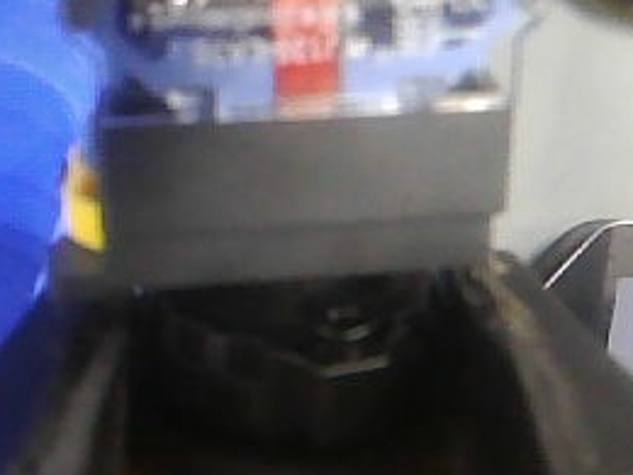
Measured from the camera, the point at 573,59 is 119.2 cm away.
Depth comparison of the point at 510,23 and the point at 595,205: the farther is the point at 595,205.
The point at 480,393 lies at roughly 10.4 cm from the camera.
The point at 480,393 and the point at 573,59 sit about 113.2 cm from each other.
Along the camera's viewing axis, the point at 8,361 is 9.5 cm out.
